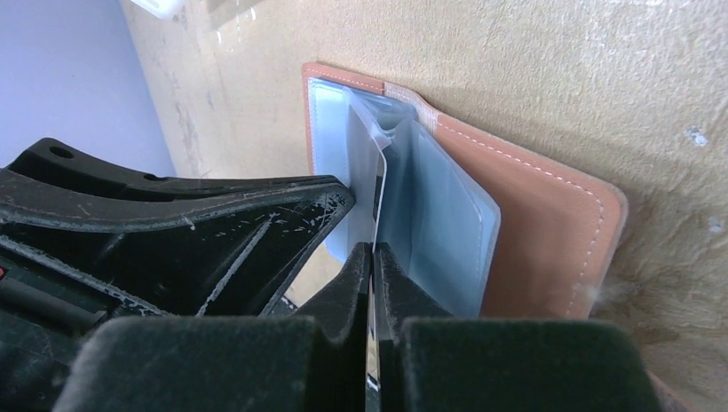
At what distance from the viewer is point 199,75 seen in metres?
0.357

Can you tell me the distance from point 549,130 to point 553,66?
0.017 meters

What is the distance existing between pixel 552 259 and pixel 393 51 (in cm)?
9.1

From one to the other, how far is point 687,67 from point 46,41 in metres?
0.756

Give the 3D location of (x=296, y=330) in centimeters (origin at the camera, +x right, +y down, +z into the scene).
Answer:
(-0.6, 1.1, 3.4)

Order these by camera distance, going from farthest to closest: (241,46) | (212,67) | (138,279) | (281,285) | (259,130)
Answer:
(212,67)
(259,130)
(241,46)
(281,285)
(138,279)

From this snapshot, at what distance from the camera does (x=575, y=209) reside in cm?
9.7

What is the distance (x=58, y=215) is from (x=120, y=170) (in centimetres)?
4.6

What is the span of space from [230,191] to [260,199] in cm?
1.7

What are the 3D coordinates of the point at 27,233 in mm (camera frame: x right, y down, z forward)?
(-101, 8, 118)

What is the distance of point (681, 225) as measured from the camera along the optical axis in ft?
0.275

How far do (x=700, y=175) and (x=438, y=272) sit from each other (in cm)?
7.6

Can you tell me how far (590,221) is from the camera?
96mm

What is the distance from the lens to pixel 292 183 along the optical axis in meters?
0.164

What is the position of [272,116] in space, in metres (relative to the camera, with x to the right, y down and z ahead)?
(-0.059, -0.058, 0.252)

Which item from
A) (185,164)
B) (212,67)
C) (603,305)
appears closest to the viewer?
(603,305)

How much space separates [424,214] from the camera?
0.442ft

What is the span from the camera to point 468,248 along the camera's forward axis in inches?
4.41

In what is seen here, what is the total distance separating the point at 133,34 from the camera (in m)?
0.564

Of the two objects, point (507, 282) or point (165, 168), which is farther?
point (165, 168)

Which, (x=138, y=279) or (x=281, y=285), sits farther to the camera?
(x=281, y=285)

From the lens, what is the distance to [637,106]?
0.084 metres
